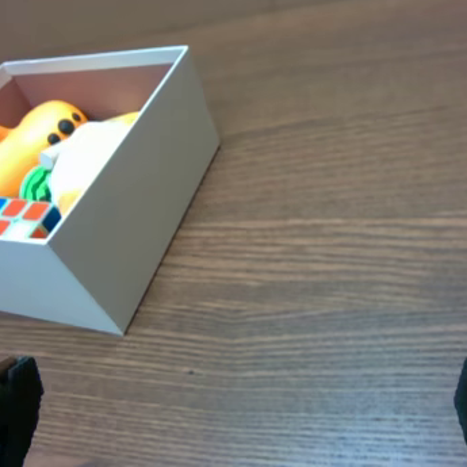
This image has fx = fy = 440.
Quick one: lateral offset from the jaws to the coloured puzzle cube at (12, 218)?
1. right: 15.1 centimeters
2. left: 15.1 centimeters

2

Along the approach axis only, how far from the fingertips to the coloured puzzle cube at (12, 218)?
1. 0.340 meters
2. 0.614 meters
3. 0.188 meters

3

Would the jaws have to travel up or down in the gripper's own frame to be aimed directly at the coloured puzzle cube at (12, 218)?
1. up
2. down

2

